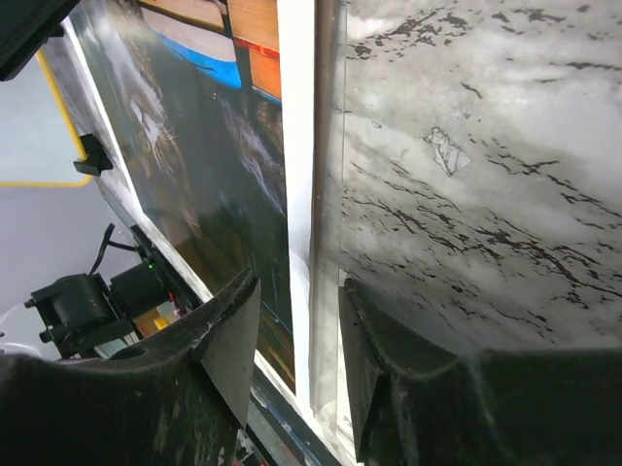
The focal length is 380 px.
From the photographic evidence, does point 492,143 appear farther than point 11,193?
No

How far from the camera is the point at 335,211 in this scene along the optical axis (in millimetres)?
133

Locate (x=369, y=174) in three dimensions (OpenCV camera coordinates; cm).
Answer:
(1.6, -1.8, 11.0)

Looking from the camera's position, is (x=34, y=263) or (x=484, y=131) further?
(x=34, y=263)

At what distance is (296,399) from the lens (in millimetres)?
292

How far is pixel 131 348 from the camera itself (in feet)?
0.26

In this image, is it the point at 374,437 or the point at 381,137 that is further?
the point at 381,137

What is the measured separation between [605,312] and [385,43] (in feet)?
0.24

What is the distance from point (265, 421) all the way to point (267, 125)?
0.42 metres

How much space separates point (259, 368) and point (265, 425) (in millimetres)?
170

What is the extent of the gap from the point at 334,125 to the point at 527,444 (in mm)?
97

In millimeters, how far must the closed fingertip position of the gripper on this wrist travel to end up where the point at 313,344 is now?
63

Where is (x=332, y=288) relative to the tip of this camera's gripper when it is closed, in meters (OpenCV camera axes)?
(0.014, 0.003, 0.011)

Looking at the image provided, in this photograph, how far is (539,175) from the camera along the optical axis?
0.239 feet

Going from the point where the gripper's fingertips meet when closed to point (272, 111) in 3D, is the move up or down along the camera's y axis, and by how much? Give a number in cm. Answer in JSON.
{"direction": "up", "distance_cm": 6.2}

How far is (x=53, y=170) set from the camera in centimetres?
44.4

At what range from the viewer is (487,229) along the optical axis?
8.8cm

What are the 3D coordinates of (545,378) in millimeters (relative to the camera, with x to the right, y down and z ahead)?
(20, 12, 33)

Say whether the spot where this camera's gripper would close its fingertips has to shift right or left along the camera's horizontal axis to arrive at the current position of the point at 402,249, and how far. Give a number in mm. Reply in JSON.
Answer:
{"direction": "right", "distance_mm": 33}

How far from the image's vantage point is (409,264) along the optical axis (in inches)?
4.54

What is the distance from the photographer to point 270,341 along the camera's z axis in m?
0.26

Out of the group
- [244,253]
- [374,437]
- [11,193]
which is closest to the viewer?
[374,437]

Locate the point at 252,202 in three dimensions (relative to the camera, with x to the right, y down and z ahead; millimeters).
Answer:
(-29, -16, 180)

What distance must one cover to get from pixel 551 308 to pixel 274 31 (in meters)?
0.10

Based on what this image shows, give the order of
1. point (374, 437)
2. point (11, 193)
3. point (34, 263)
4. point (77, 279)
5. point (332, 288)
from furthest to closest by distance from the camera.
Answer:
point (34, 263), point (11, 193), point (77, 279), point (332, 288), point (374, 437)

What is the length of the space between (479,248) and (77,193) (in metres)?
0.75

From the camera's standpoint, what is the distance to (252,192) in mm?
176
